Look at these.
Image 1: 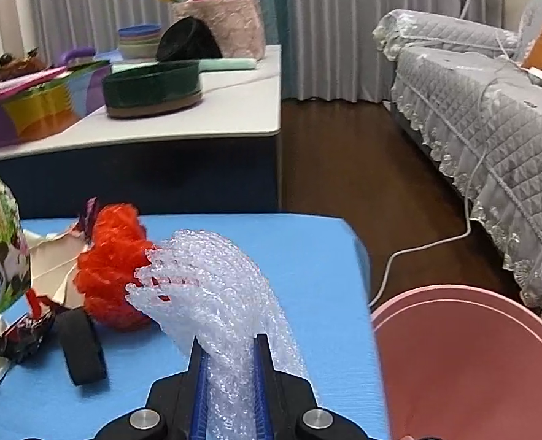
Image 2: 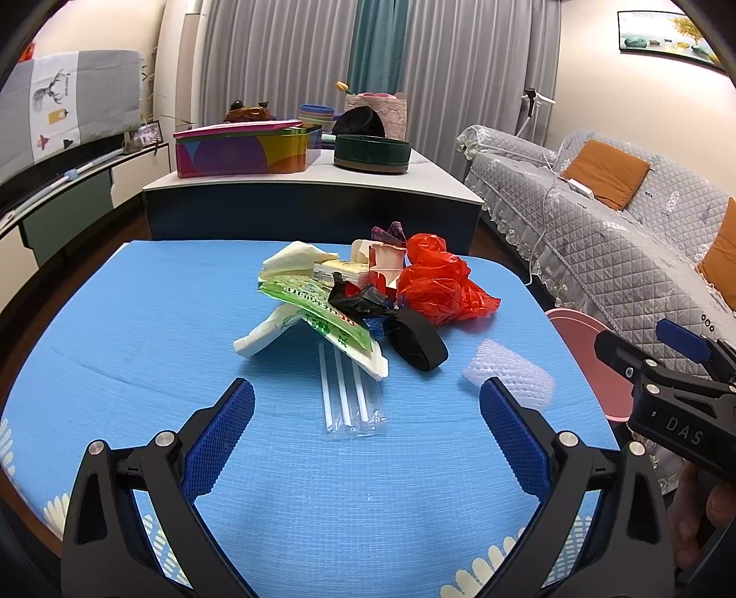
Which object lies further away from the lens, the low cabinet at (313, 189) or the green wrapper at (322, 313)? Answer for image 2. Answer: The low cabinet
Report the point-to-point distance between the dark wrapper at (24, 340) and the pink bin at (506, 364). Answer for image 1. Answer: About 484 mm
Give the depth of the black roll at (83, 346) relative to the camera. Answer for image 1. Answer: About 229 mm
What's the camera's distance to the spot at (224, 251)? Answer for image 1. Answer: About 142 mm
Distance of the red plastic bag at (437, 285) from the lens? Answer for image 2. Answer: About 259 mm
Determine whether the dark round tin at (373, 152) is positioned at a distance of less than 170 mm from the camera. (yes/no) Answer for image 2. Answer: No
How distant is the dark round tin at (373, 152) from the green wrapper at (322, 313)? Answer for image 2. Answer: About 346 mm
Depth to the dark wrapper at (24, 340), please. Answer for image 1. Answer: About 236 mm
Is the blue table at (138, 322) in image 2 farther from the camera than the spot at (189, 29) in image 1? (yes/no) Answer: No
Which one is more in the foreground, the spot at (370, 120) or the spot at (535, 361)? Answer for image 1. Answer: The spot at (535, 361)
